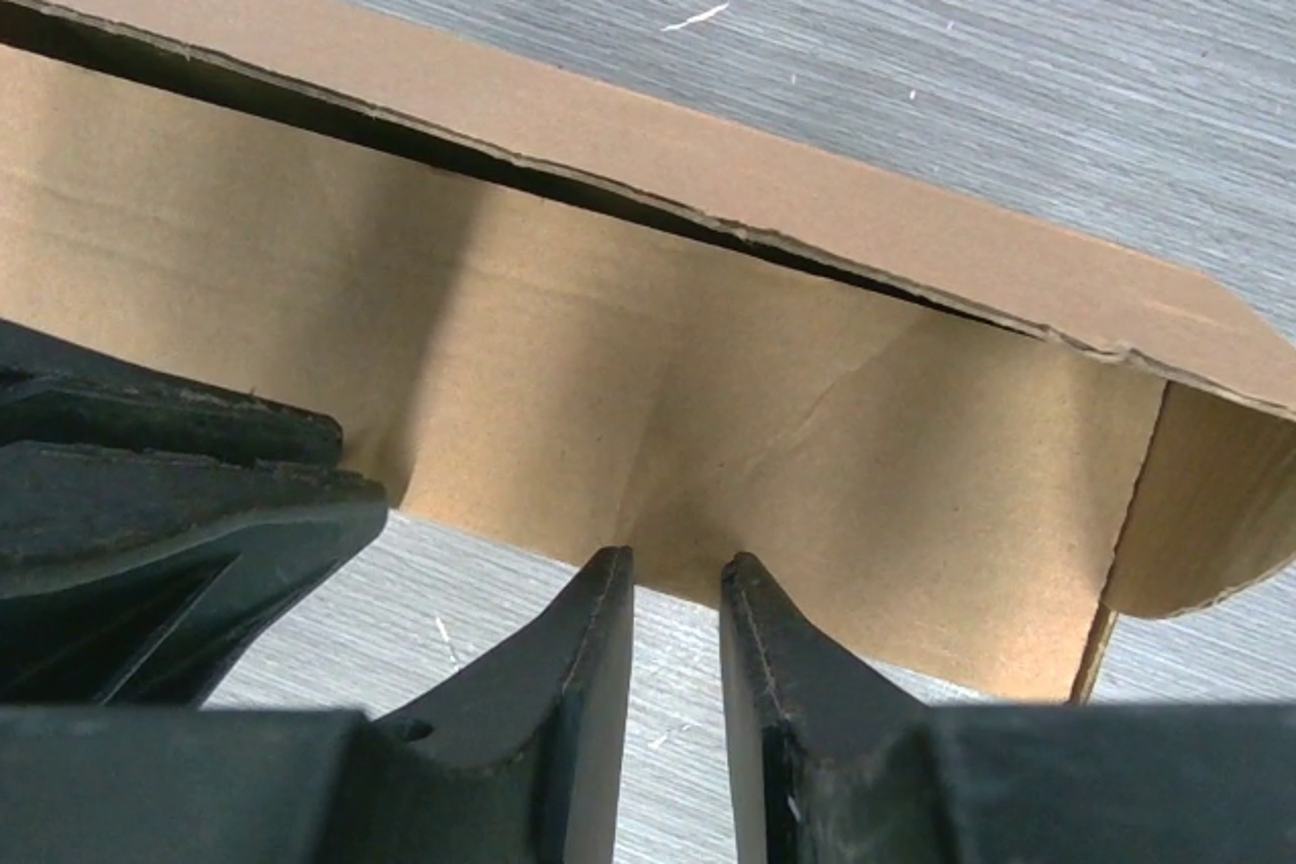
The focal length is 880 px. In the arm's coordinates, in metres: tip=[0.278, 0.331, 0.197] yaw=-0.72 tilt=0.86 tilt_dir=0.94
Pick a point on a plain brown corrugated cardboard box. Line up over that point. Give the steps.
Plain brown corrugated cardboard box: at (665, 337)
Spot straight below the gripper: (671, 570)
Error right in the picture ≈ 0.000 m
Error up in the picture ≈ 0.040 m
Picture right, in the arm's axes = (cos(yaw), sin(yaw)) = (cos(-0.72), sin(-0.72)) = (0.752, -0.659)
Picture up, in the arm's axes = (-sin(yaw), cos(yaw)) = (0.659, 0.752)
Move = error right × picture right + error up × picture up = 0.000 × (0.752, -0.659) + 0.040 × (0.659, 0.752) = (0.026, 0.030) m
Target = tip + move = (0.278, 0.331) + (0.026, 0.030) = (0.304, 0.361) m
Length of the move = √(0.026² + 0.030²) = 0.040 m
Lined up to begin with (within 0.02 m)? 0.040 ≥ 0.02, so no
